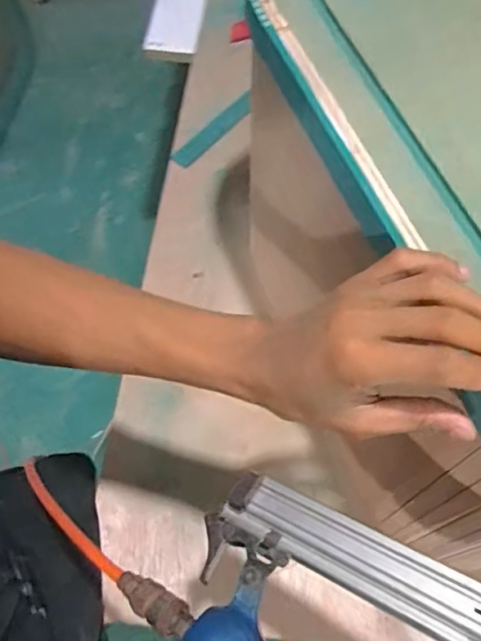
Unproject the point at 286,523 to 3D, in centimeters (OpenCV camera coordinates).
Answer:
(3.1, 13.4, 36.7)

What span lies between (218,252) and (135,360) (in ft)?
1.422

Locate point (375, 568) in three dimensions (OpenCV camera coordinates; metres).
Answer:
(0.082, 0.151, 0.334)

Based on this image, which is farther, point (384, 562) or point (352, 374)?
point (384, 562)

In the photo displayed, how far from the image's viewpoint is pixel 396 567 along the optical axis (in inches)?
13.04

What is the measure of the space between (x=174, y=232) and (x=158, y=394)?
255mm

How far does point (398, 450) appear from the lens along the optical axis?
21.66 inches

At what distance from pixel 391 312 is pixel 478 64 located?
258 millimetres

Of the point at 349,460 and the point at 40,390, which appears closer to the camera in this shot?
the point at 349,460

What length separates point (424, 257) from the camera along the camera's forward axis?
315 millimetres

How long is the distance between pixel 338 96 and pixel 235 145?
18.53 inches

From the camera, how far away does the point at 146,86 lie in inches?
82.32

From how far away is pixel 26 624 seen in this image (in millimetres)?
415

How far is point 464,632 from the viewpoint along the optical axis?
0.300m

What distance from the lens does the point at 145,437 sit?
67.7 cm

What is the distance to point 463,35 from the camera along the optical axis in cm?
45.2

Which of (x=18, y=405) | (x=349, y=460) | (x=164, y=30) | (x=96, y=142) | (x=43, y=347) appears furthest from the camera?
(x=96, y=142)

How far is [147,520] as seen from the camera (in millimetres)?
640

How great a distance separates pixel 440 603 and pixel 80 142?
6.533 ft

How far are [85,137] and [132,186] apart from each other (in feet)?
0.943

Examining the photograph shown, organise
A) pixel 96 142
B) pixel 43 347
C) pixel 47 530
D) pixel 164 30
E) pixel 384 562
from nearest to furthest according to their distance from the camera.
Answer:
1. pixel 384 562
2. pixel 43 347
3. pixel 47 530
4. pixel 164 30
5. pixel 96 142

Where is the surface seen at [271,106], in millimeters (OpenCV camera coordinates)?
(30, -193, 539)

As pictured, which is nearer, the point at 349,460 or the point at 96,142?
the point at 349,460
